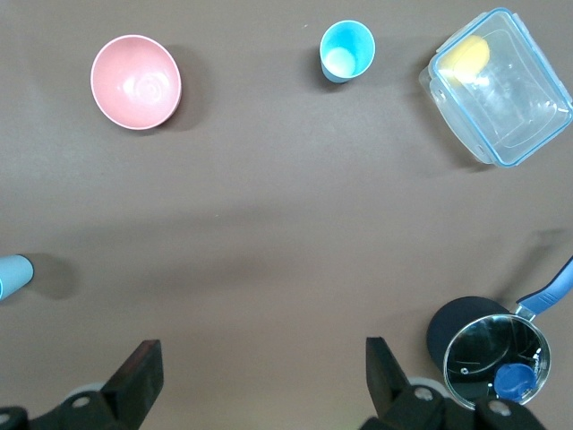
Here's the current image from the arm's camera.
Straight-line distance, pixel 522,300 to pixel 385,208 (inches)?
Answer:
about 10.2 in
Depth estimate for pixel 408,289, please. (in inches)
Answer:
about 24.5 in
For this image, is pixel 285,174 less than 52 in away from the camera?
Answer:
yes
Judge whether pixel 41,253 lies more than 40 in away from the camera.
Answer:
no
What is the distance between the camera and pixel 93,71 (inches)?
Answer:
about 20.3 in
